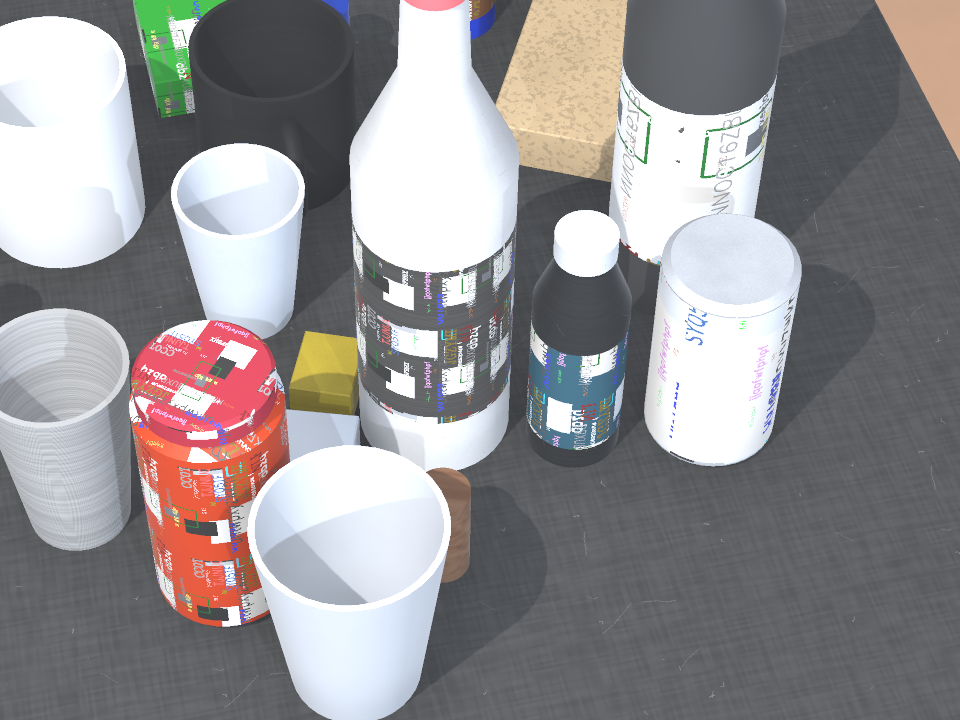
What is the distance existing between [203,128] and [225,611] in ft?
0.968

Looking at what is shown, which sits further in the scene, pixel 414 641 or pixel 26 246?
pixel 26 246

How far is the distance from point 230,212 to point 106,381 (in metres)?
0.146

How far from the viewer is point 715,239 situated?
1057mm

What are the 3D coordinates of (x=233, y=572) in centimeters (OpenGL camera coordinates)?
(-11.2, -9.7, -101.9)

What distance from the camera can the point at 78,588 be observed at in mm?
1071

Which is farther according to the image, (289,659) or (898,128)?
(898,128)

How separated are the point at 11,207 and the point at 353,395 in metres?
0.211

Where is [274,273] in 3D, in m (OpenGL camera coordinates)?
(-0.104, 0.044, -1.131)

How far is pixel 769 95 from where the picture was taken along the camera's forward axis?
1.087 m

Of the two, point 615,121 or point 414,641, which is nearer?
point 414,641

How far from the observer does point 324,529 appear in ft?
3.334

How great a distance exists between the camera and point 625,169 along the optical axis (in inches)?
44.38

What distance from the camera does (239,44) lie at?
1239 millimetres

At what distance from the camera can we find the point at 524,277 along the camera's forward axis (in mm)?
1204

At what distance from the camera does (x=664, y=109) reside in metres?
1.075

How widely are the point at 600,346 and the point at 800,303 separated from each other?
18.5 centimetres
